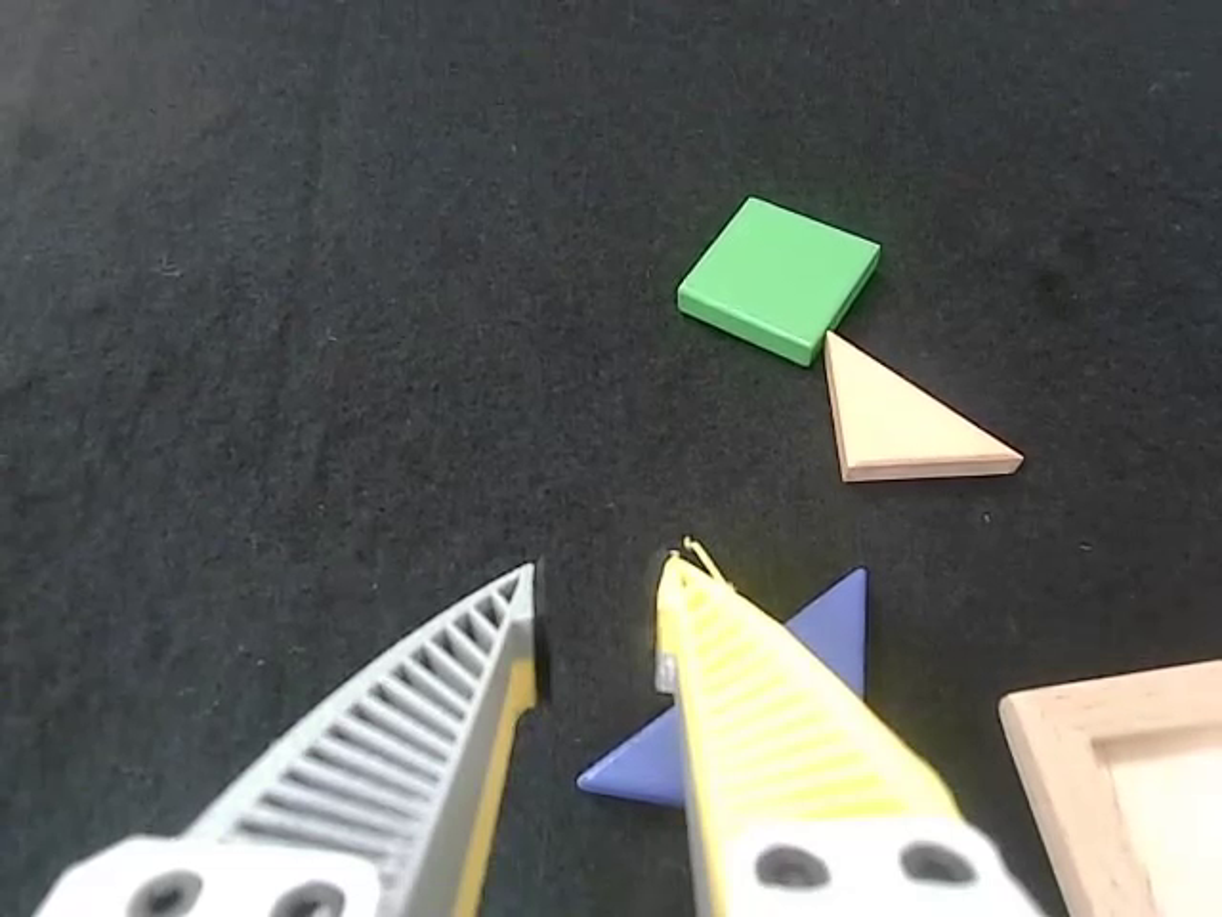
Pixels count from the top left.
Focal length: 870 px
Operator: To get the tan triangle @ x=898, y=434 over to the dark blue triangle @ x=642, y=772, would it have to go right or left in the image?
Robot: left
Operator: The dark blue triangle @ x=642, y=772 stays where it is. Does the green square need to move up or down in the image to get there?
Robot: down
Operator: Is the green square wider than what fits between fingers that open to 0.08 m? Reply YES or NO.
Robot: NO
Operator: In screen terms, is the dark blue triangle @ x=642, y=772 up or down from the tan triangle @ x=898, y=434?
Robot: down
